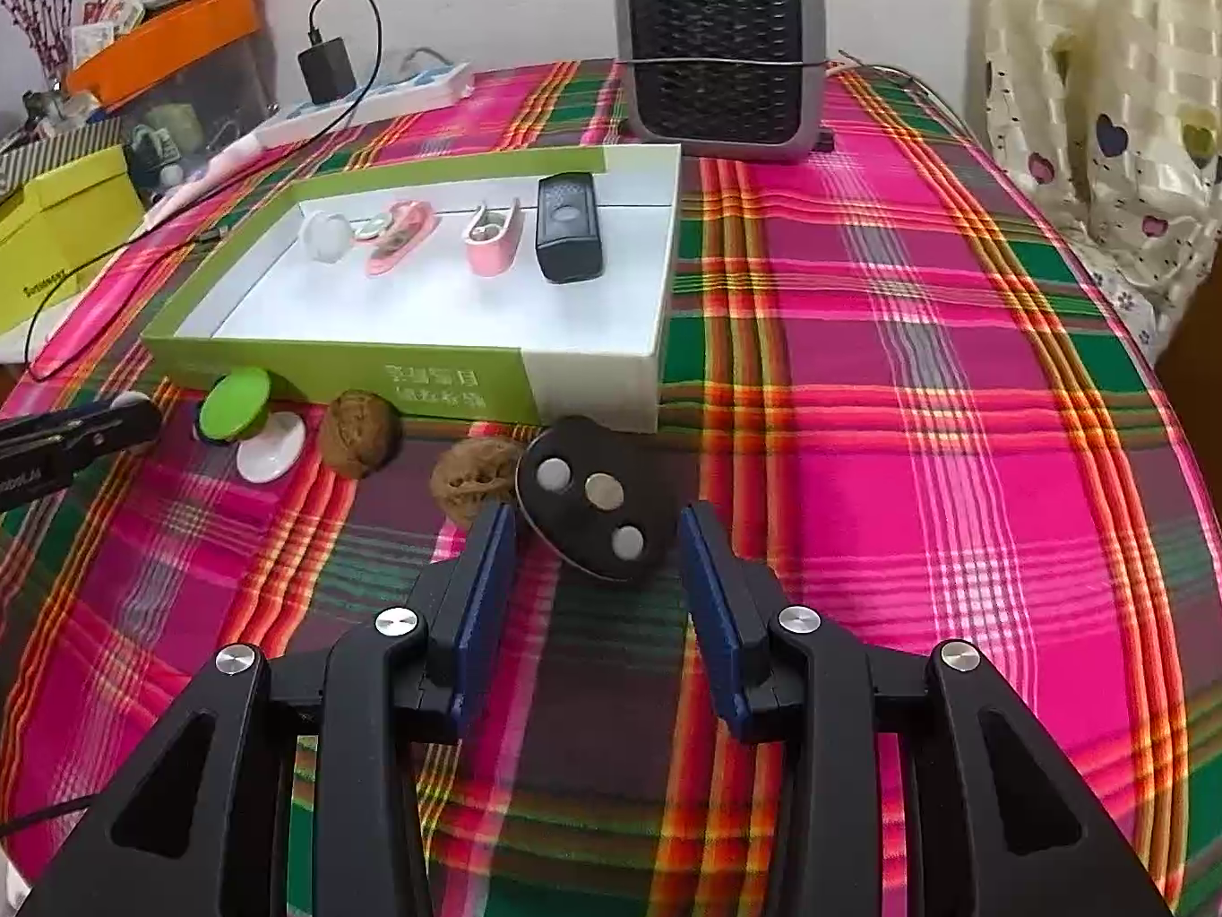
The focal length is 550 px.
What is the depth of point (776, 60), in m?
0.243
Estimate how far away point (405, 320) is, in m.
0.233
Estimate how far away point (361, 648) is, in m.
0.067
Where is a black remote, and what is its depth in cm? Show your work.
Location: (567, 222)
Opposite edges: (536, 232), (598, 223)
Size in pixels = √((598 - 536)² + (232 - 223)²) = 63 px
True size ≈ 2.6 cm
Depth = focal length · true size / size in pixels = 550 · 2.6 / 63 = 22.7 cm
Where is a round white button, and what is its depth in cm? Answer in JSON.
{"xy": [627, 542], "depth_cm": 13.7}
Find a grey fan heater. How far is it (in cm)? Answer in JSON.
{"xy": [721, 21], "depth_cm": 23.8}
